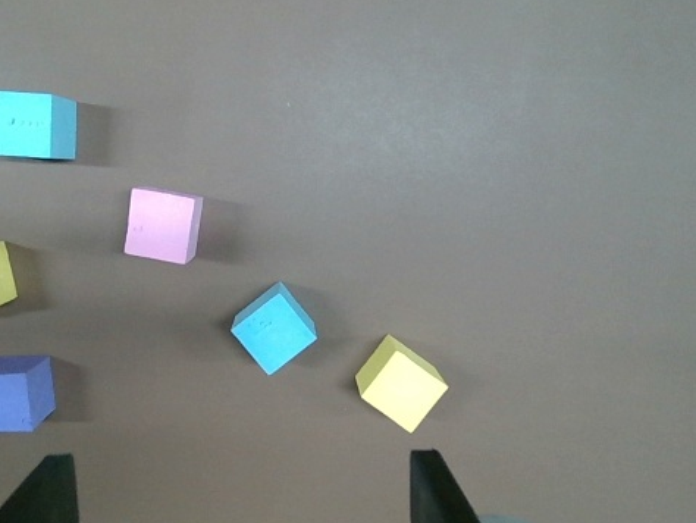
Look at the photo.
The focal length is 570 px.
Reading the photo as a north-up map, which of the pale pink block located at [163, 216] or the yellow-green cube located at [398, 382] would you reach first when walking in from its northern edge?
the pale pink block
Which way should the pale pink block located at [163, 216] be pushed to move it toward the nearest side edge of the photo, left or right?
left
After a 180-degree roll of the camera about its lens axis, is the yellow-green cube located at [398, 382] pictured to the right or left of the pale pink block located at [163, 216]?
left
Reading the picture as a north-up map, is the yellow-green cube located at [398, 382] further south than the pale pink block located at [163, 216]?
yes
